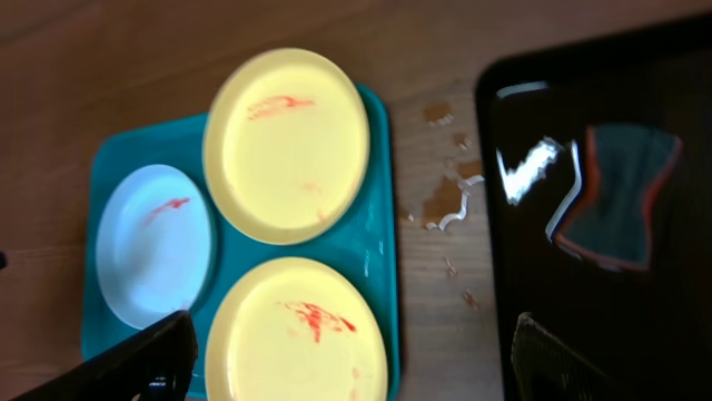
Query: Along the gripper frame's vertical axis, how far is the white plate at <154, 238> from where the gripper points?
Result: down: 6.0 inches
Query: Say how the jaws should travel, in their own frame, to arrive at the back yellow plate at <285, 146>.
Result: left: 2.8 inches, down: 1.3 inches and forward: 11.1 inches
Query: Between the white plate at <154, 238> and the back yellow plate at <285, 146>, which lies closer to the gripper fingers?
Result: back yellow plate
